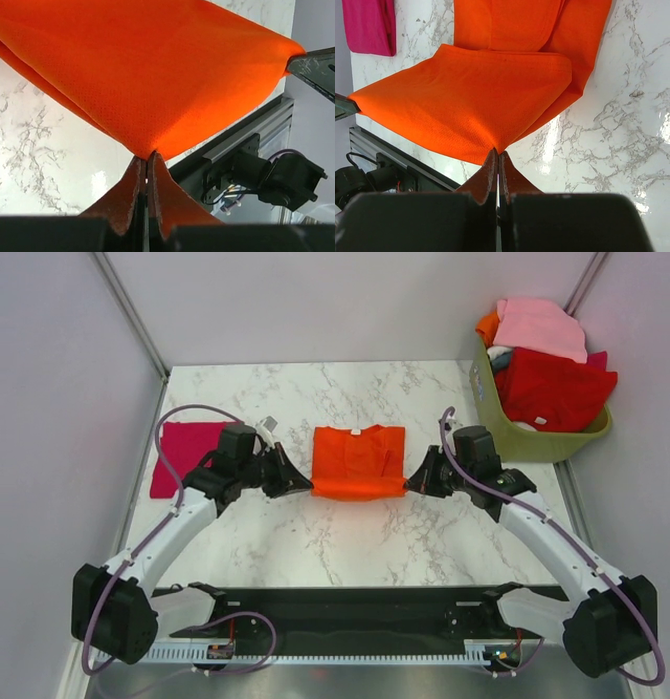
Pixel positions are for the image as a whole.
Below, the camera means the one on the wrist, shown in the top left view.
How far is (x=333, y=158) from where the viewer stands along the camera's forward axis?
808mm

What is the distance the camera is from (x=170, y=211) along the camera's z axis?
8.0 centimetres

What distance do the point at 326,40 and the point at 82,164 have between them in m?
0.632

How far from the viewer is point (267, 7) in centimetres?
57.2

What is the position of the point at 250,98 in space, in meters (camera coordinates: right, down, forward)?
(0.056, -0.019, 0.214)

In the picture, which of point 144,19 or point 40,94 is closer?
point 144,19

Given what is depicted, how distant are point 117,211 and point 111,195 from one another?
12 millimetres

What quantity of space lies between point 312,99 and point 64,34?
72.8cm

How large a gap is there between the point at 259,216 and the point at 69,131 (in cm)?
67.5

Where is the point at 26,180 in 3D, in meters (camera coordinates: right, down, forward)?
(-0.132, 0.051, 0.284)

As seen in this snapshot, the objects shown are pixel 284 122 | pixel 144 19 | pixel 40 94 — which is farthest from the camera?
pixel 284 122

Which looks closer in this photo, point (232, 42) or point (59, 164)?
point (232, 42)

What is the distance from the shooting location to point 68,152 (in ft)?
1.023

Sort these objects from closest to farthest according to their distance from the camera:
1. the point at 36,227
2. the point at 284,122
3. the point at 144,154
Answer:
the point at 36,227 < the point at 144,154 < the point at 284,122

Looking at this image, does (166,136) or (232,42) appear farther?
(232,42)

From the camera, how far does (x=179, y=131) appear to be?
0.159m

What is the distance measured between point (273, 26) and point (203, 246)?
0.652m

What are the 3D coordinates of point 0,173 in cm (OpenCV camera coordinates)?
(-14.5, 4.1, 26.2)

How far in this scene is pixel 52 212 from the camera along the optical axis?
0.317 m

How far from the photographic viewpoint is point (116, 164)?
0.372 meters

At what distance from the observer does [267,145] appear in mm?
744

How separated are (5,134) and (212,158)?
363 mm

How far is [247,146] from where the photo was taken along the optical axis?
63.8 cm
